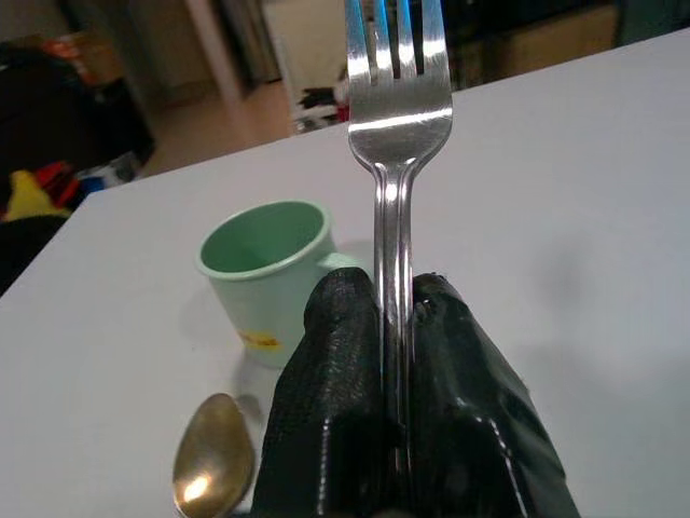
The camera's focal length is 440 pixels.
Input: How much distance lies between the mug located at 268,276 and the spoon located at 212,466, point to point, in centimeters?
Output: 10.6 cm
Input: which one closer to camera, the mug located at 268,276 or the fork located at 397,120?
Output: the fork
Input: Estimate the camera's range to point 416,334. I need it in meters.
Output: 0.077 m
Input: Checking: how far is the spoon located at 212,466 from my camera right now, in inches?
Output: 9.3 in
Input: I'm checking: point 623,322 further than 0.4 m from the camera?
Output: no
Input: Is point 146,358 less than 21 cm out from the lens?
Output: no
